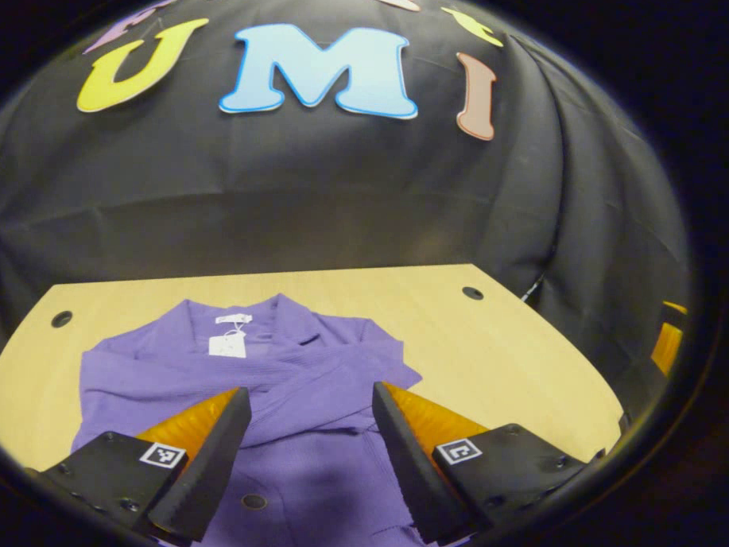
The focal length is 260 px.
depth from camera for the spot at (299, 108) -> approx. 37.8cm
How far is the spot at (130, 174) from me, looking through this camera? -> approx. 30.6cm
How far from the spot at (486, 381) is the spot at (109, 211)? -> approx. 79.1cm
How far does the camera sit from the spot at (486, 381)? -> approx. 32.0cm
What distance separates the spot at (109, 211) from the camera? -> approx. 31.3cm
